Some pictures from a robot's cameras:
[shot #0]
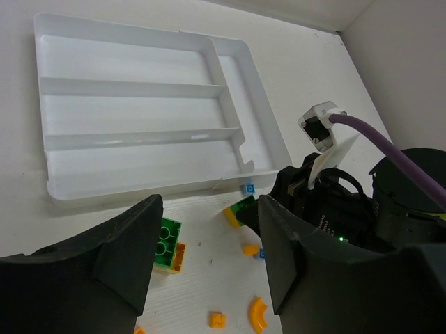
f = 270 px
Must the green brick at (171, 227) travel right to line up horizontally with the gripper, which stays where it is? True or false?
true
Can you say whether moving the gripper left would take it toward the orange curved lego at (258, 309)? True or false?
false
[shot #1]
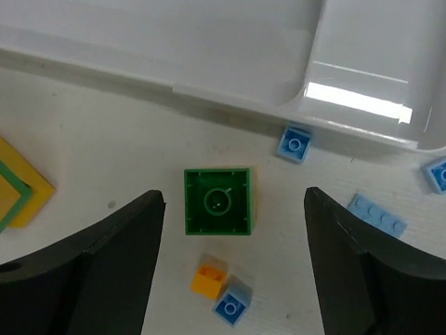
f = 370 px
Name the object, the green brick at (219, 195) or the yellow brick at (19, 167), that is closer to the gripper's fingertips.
green brick
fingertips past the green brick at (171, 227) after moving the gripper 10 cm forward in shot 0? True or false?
true
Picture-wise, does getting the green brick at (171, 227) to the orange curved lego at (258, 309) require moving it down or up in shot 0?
down
